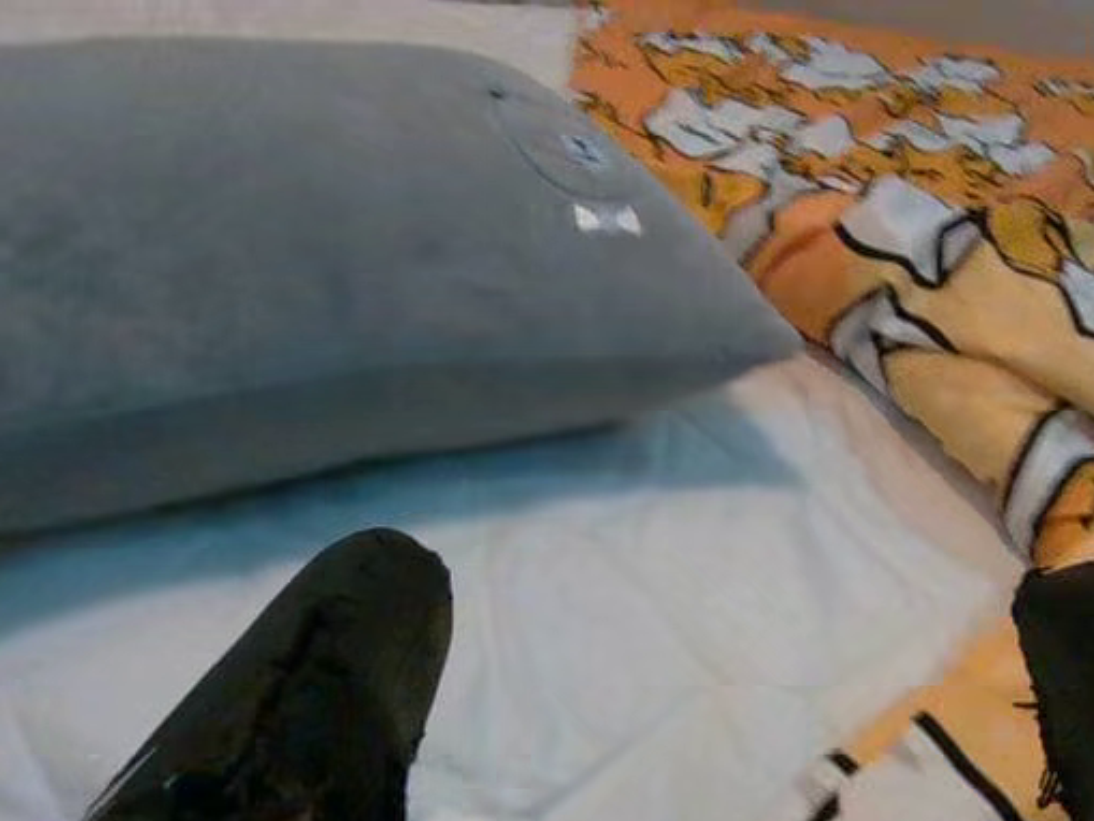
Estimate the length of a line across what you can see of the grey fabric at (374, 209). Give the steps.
Real size ≈ 16.3 cm
Edge pixels: (364, 46), (390, 453)
Size in pixels = √((390 - 364)² + (453 - 46)²) = 408 px
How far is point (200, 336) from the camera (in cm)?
28.0
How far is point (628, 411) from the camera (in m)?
0.379
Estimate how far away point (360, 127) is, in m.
0.306
